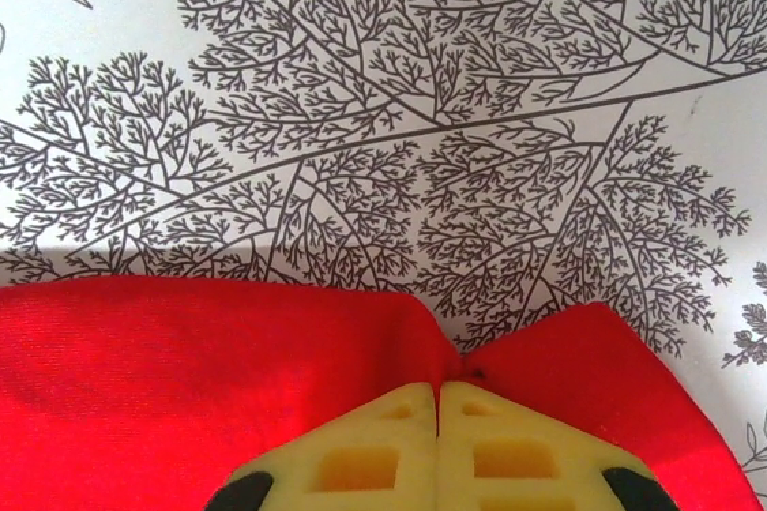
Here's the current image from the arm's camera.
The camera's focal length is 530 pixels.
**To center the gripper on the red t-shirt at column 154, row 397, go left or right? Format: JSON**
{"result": "left"}

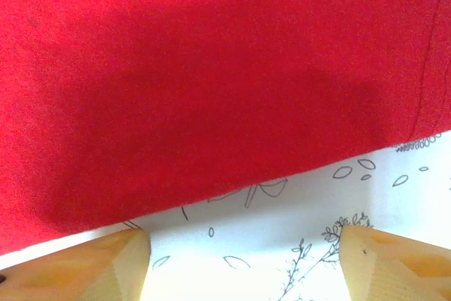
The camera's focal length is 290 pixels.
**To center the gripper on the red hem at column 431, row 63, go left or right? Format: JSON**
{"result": "right"}

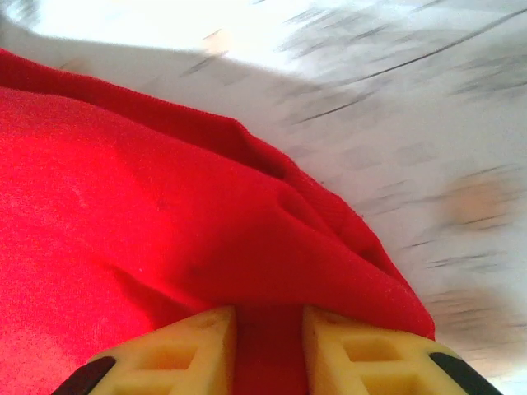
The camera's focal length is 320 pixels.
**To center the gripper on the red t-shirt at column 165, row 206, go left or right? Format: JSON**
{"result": "left"}

